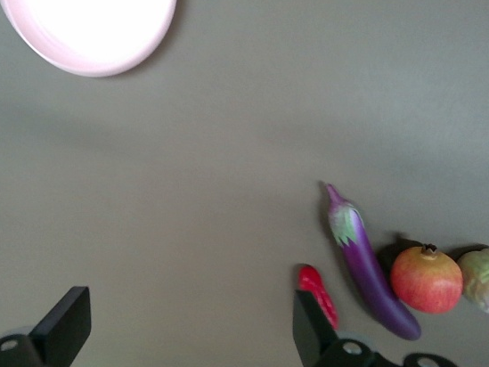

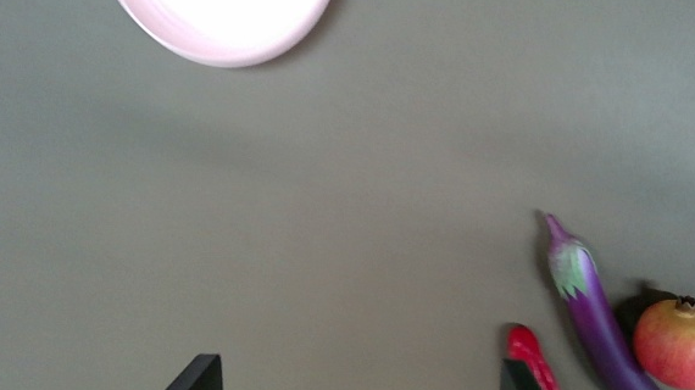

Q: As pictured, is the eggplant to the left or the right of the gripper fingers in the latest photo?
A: right
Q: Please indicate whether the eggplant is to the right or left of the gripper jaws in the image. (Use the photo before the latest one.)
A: right
